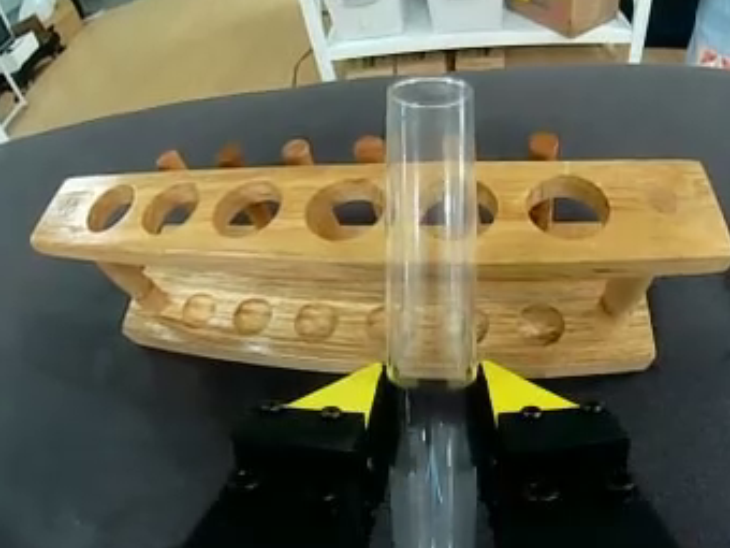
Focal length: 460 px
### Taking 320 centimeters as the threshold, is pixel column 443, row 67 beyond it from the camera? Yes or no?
No.

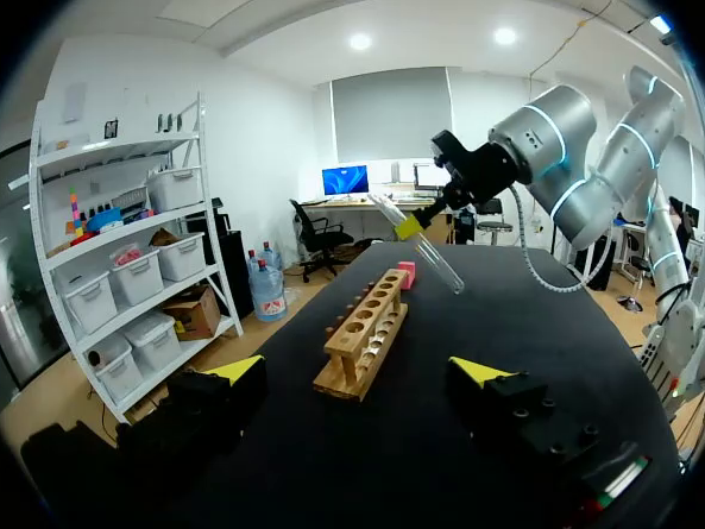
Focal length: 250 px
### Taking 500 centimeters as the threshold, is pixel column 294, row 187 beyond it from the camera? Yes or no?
No.

